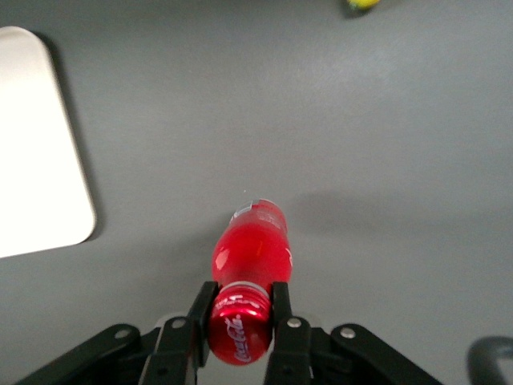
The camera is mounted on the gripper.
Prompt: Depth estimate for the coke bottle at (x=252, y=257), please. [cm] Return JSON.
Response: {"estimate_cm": 15.8}

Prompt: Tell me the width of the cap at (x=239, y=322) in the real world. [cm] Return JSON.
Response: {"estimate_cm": 2.3}

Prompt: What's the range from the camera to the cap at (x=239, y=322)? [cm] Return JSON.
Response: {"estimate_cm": 11.4}

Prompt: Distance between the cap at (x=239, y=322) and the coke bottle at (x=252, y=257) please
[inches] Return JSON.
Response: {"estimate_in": 1.9}

